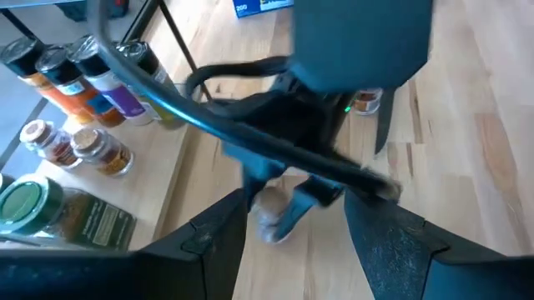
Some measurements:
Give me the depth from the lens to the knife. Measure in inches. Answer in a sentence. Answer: In this image, the depth of the knife is roughly 14.1 in.
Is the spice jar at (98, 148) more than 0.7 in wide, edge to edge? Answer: yes
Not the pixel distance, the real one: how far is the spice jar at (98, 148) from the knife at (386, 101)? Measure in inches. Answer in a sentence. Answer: The distance of the spice jar at (98, 148) from the knife at (386, 101) is about 13.8 in.
